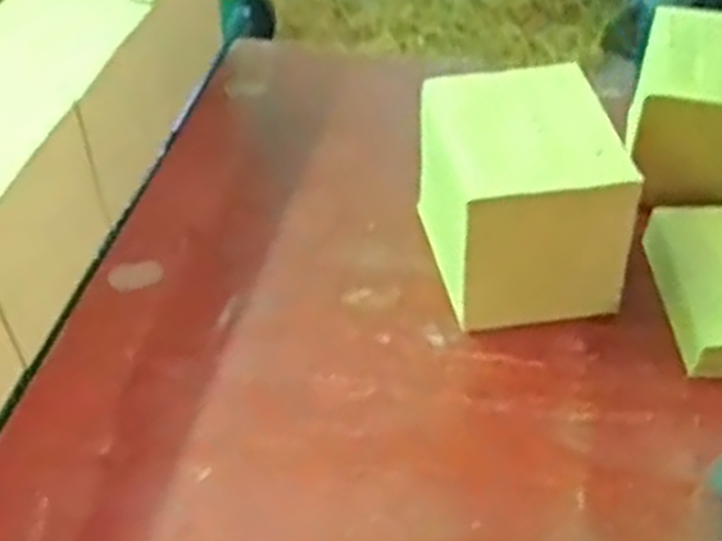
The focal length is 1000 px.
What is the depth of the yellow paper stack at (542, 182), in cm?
73.7
